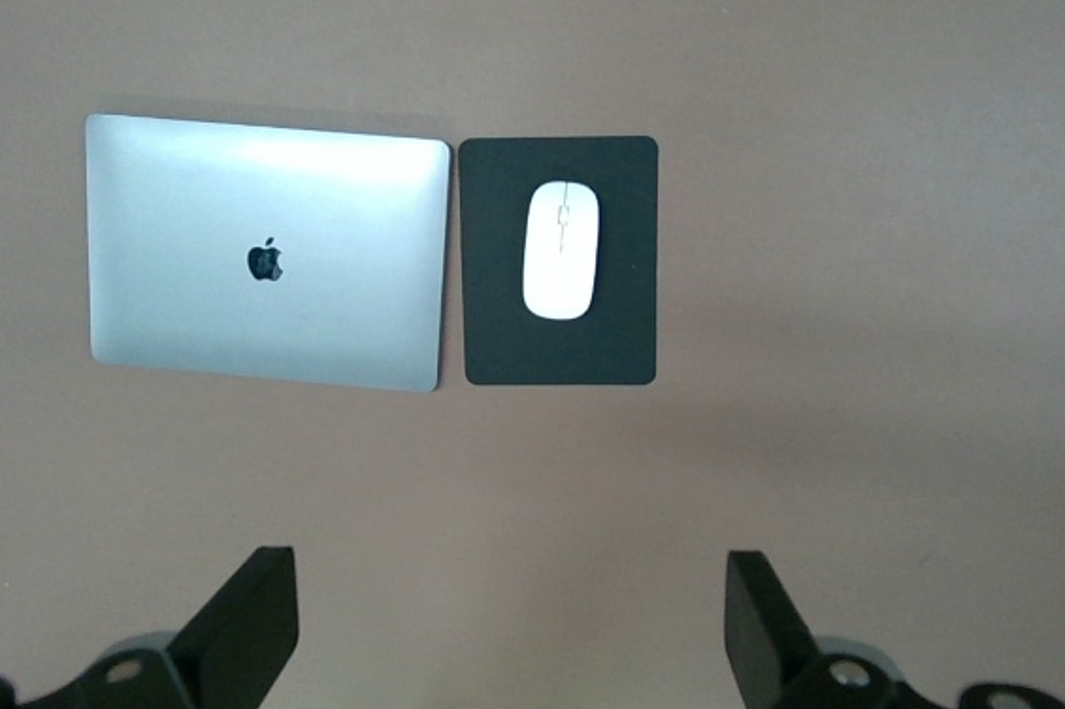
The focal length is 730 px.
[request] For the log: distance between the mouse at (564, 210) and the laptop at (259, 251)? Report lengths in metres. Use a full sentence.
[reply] The vector from the mouse at (564, 210) to the laptop at (259, 251) has a length of 0.258 metres.
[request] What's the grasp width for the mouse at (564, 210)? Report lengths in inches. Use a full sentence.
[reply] The span of the mouse at (564, 210) from edge to edge is 2.3 inches.
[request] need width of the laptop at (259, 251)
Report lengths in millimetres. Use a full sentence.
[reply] The real-world width of the laptop at (259, 251) is close to 211 millimetres.
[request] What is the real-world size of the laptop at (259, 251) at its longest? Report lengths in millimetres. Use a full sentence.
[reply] At full length, the laptop at (259, 251) measures close to 304 millimetres.
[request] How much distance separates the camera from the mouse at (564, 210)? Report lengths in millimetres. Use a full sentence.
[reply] Along the camera's viewing axis, the mouse at (564, 210) is 593 millimetres out.
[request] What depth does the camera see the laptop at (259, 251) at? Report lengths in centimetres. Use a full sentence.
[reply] The z-distance from the camera to the laptop at (259, 251) is 61.0 centimetres.
